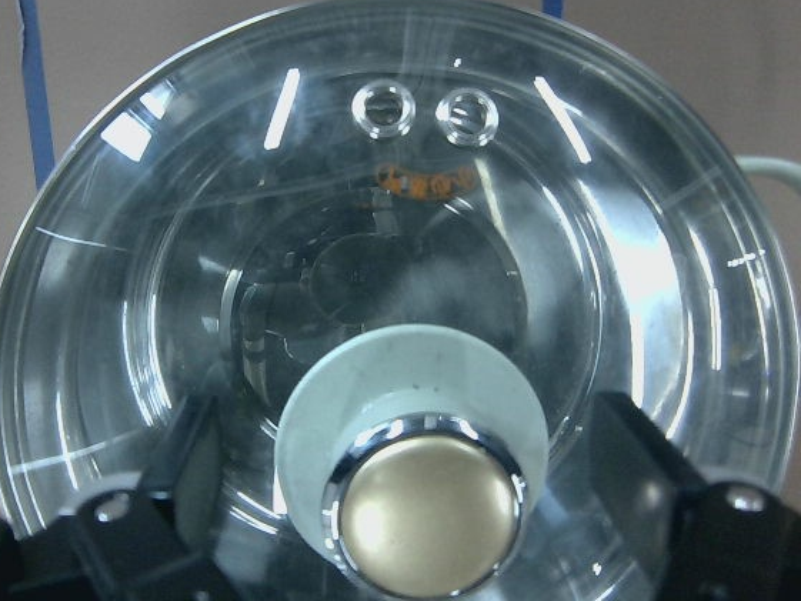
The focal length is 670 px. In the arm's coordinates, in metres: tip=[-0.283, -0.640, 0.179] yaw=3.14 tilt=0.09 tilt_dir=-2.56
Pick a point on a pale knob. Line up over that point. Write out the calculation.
Pale knob: pixel (423, 496)
Spot straight below the gripper: (403, 418)
Error right in the picture ~ 0.002 m
Error up in the picture ~ -0.008 m
Picture right, in the arm's axes = (cos(yaw), sin(yaw)) = (cos(3.14), sin(3.14)) = (-1.000, 0.002)
Picture up, in the arm's axes = (-sin(yaw), cos(yaw)) = (-0.002, -1.000)
Move = error right * picture right + error up * picture up = 0.002 * (-1.000, 0.002) + (-0.008) * (-0.002, -1.000) = (-0.002, 0.008) m
New position = tip + move = (-0.283, -0.640) + (-0.002, 0.008) = (-0.285, -0.632) m
Length of the move = sqrt((-0.002)**2 + 0.008**2) = 0.008 m
Lined up already (within 0.02 m)? 0.008 < 0.02, so yes
